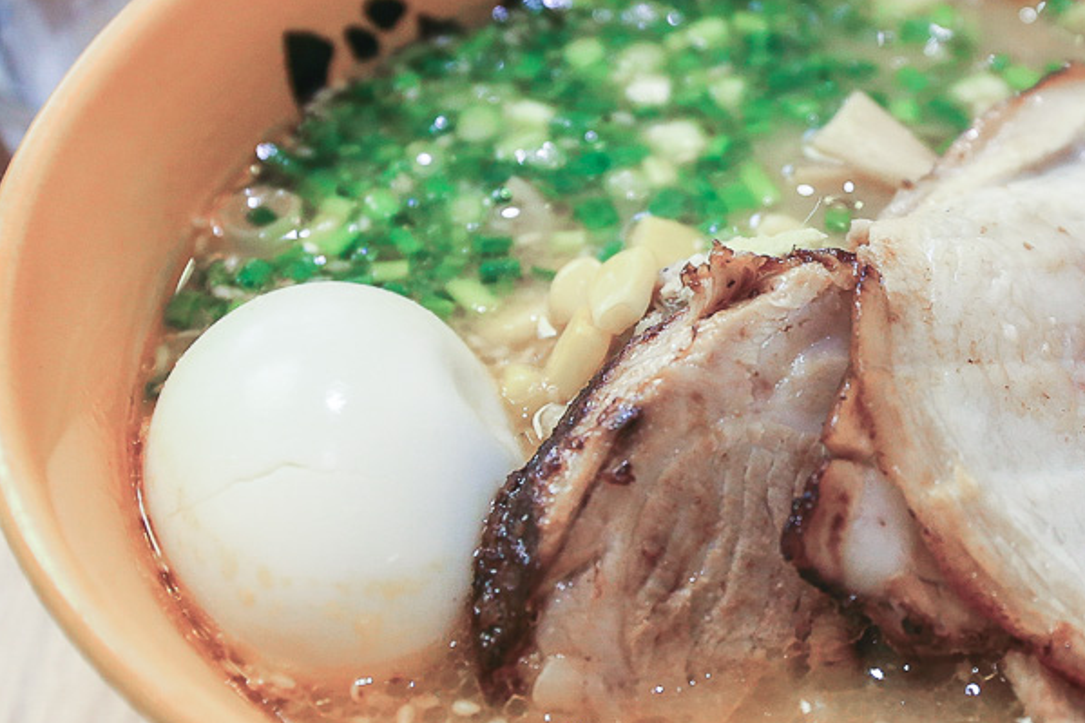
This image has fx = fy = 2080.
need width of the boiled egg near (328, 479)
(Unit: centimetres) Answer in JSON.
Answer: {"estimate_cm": 4.3}
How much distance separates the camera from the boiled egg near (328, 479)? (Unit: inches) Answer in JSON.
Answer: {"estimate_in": 9.2}
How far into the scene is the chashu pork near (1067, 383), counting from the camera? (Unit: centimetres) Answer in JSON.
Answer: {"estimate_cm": 25.0}
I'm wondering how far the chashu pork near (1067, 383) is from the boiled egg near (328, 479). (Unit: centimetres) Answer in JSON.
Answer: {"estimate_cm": 8.8}
